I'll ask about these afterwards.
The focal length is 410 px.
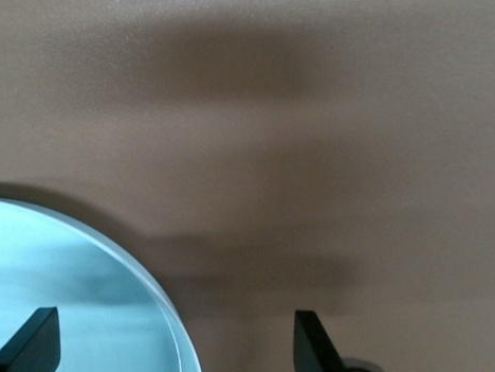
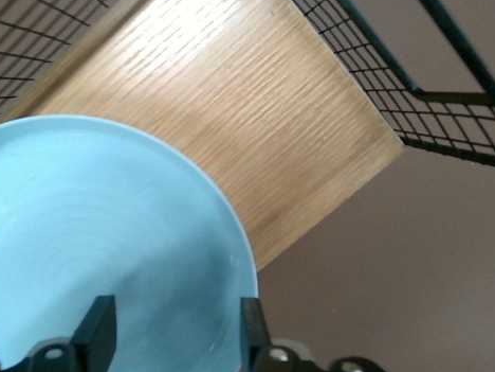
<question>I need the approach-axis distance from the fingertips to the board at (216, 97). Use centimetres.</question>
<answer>~5.4 centimetres.</answer>
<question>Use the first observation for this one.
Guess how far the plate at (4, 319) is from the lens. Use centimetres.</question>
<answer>~19.0 centimetres.</answer>
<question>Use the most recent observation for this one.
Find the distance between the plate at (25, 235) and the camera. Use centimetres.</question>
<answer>~21.5 centimetres.</answer>
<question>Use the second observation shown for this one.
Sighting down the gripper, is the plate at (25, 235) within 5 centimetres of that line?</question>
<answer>No.</answer>
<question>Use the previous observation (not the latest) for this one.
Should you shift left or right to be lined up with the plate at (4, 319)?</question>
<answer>Left.</answer>
